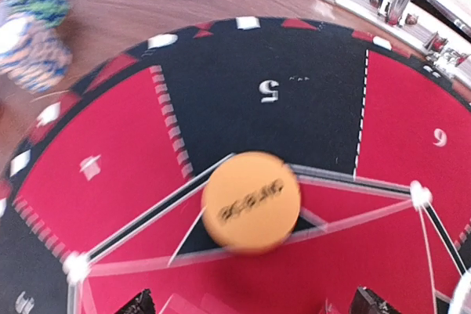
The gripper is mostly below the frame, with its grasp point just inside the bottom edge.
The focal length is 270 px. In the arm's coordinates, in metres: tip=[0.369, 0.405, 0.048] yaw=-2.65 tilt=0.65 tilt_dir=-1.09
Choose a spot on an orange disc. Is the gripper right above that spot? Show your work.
Orange disc: at (251, 197)
Going straight down, the gripper lands at: (255, 289)
Error right in the image: about 0.000 m
Error up in the image: about 0.048 m
Image right, in the arm's axes = (cos(yaw), sin(yaw)) = (cos(-2.65), sin(-2.65)) = (-0.882, -0.472)
Image up, in the arm's axes = (-sin(yaw), cos(yaw)) = (0.472, -0.882)
Move = error right * image right + error up * image up = 0.000 * (-0.882, -0.472) + 0.048 * (0.472, -0.882) = (0.023, -0.042) m
Goal = tip + move = (0.369, 0.405) + (0.023, -0.042) = (0.392, 0.363) m
Length of the move = sqrt(0.023^2 + (-0.042)^2) = 0.048 m
Lined up (within 0.02 m)? 0.048 >= 0.02, so no
